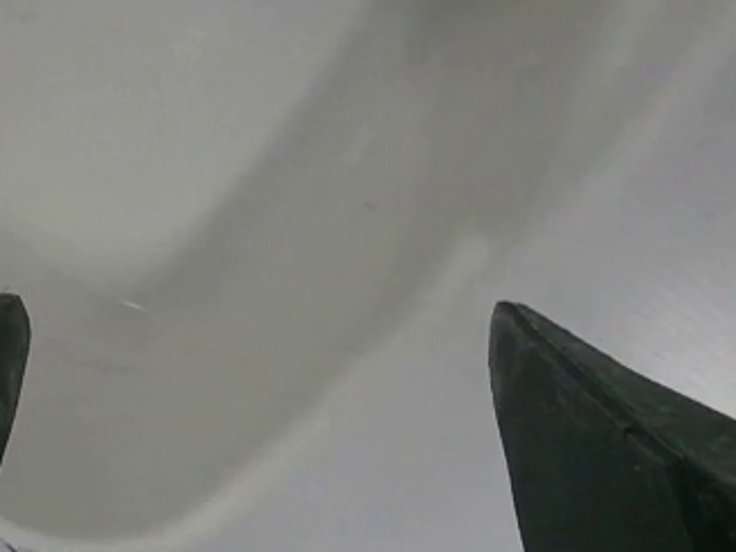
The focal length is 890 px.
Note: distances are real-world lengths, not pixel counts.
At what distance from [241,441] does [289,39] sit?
0.127 metres

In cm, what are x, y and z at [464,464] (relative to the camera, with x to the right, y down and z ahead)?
(3.0, 5.9, 28.7)

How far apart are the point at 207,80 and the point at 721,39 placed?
0.439 ft

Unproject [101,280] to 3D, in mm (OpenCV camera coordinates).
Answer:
(-87, 1, 283)

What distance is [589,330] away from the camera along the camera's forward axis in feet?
0.849

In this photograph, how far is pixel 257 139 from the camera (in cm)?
25.2

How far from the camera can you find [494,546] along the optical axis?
29.9 cm

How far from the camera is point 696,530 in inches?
3.35

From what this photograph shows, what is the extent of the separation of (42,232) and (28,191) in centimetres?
1.4

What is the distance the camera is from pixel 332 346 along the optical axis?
277mm

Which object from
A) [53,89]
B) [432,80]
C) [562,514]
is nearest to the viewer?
[562,514]

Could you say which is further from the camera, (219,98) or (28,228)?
(28,228)

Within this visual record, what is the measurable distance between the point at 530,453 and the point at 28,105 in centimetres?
19.6

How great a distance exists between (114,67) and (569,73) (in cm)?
12.7

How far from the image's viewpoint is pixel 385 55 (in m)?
0.235

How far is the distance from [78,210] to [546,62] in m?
0.148

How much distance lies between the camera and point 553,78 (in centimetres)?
23.0

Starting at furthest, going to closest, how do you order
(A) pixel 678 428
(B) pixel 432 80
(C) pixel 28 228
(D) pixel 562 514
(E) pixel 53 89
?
1. (C) pixel 28 228
2. (E) pixel 53 89
3. (B) pixel 432 80
4. (D) pixel 562 514
5. (A) pixel 678 428

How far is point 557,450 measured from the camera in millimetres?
123

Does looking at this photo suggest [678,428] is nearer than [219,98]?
Yes

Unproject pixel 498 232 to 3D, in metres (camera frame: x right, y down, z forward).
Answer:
(0.036, -0.012, 0.251)

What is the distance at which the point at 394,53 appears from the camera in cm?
23.4

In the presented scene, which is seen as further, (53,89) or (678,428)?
(53,89)
